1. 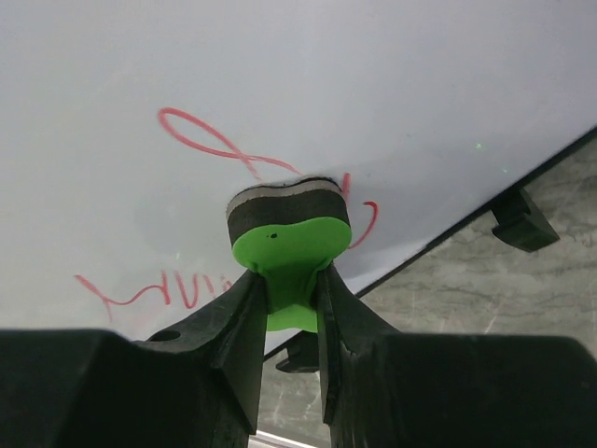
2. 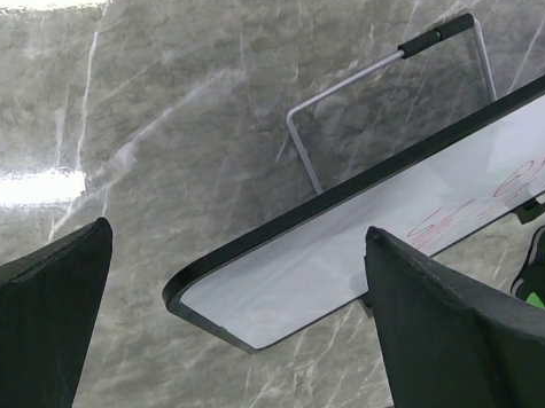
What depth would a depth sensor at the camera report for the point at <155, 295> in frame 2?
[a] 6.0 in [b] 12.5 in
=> [b] 12.5 in
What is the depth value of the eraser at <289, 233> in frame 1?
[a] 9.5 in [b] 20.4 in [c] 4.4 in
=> [c] 4.4 in
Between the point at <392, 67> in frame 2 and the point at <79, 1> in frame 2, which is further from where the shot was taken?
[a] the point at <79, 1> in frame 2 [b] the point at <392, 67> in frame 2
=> [b] the point at <392, 67> in frame 2
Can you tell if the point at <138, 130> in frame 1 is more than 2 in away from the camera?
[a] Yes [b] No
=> [a] Yes
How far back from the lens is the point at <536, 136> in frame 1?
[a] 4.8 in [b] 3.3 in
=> [a] 4.8 in
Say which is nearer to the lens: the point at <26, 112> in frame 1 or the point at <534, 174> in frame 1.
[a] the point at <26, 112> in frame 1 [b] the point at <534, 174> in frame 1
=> [a] the point at <26, 112> in frame 1
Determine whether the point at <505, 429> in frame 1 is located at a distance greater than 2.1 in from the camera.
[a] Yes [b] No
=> [b] No
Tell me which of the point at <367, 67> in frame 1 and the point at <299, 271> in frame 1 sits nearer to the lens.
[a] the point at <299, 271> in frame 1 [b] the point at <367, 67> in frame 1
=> [b] the point at <367, 67> in frame 1
